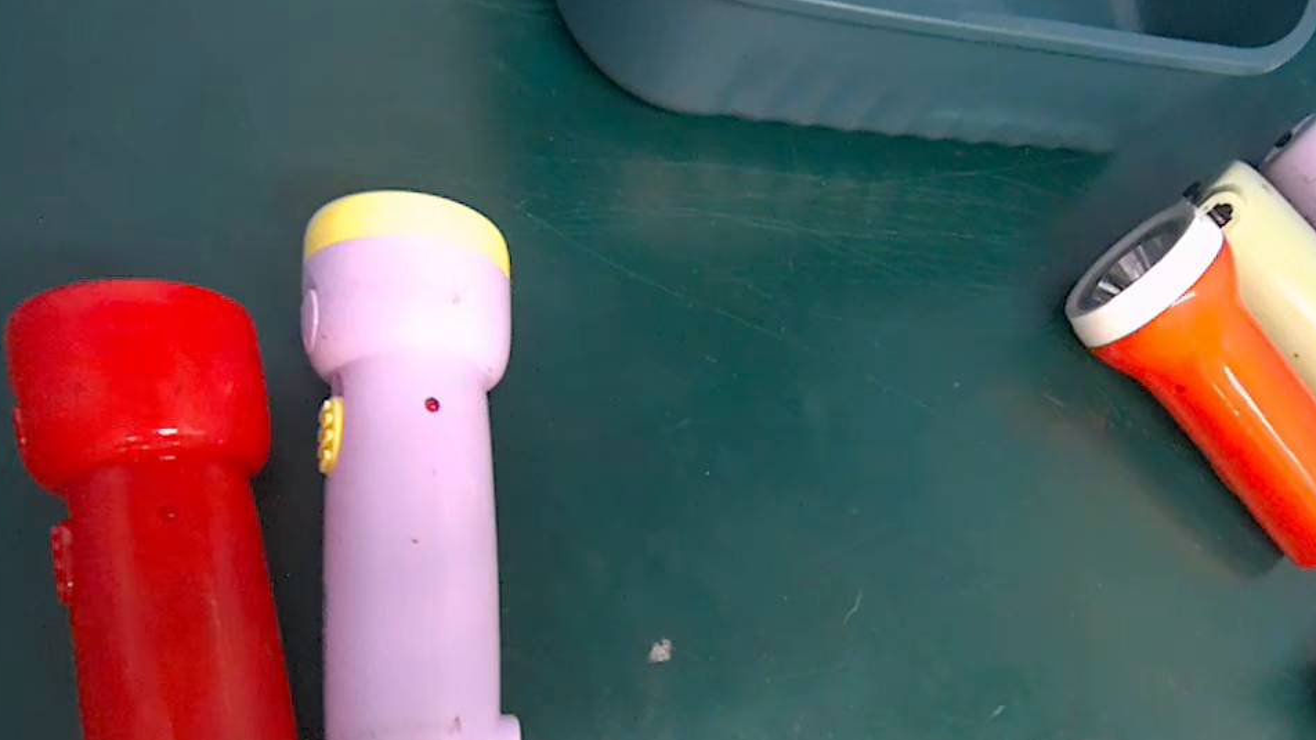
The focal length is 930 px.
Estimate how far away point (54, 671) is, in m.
0.192
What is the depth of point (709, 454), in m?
0.251
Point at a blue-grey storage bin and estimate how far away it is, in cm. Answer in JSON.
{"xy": [1058, 44], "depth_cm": 23.9}
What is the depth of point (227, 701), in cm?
17.2
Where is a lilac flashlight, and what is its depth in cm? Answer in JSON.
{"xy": [404, 321], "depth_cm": 18.9}
